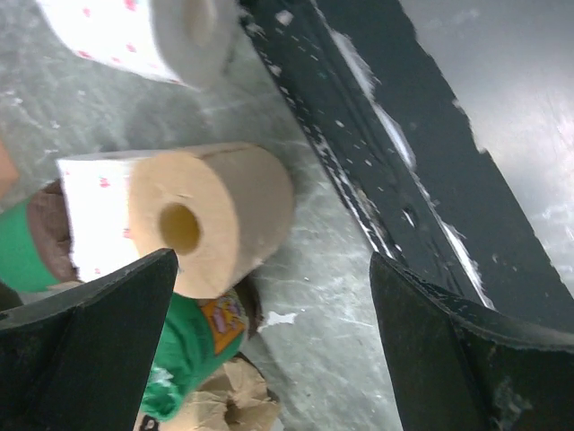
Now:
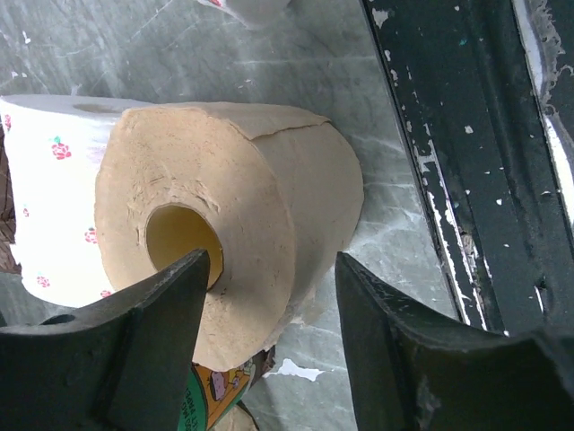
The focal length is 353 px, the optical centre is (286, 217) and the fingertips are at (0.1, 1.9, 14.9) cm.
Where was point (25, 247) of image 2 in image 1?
[82, 252]
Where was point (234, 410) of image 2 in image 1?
[241, 363]
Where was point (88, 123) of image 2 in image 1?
[119, 163]
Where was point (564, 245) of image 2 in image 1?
[409, 179]
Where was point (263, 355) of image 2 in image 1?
[252, 310]
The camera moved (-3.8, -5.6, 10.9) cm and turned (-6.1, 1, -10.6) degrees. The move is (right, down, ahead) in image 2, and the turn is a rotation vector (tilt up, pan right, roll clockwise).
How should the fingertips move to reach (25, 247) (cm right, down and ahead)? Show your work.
In image 1: (82, 252)
Lens distortion: small
Corrected for the turn = (82, 252) rotated by (6.1, -1, 10.6) degrees = (74, 176)
Parallax in y = 176 - 247 = -71 px
Pixels from centre = 176 - 217 = -41 px
Depth = (focal length * move down - pixels from centre * move ahead) / parallax = (353 * (-5.6) - (-41) * 10.9) / (-71) = (-1976.8 - (-446.9)) / (-71) = -1529.9 / (-71) = 21.5 cm
Right of the camera ~ -16.1 cm
Down from the camera ~ 1.8 cm
Offset = (right, down, depth) - fingertips = (-16.1, 1.8, 21.5) - (0.1, 1.9, 14.9) = (-16.2, -0.1, 6.6) cm
Would closing now pinch that exact spot? no
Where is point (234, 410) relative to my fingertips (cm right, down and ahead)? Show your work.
In image 1: (241, 363)
Lens distortion: small
Corrected for the turn = (241, 363) rotated by (6.1, -1, 10.6) degrees = (215, 310)
Parallax in y = 310 - 410 = -100 px
Pixels from centre = 310 - 217 = 93 px
Depth = (focal length * move down - pixels from centre * move ahead) / parallax = (353 * (-5.6) - 93 * 10.9) / (-100) = (-1976.8 - 1013.7) / (-100) = -2990.5 / (-100) = 29.9 cm
Right of the camera ~ -4.4 cm
Down from the camera ~ 16.5 cm
Offset = (right, down, depth) - fingertips = (-4.4, 16.5, 29.9) - (0.1, 1.9, 14.9) = (-4.5, 14.6, 15.0) cm
Would closing now pinch that exact spot? no
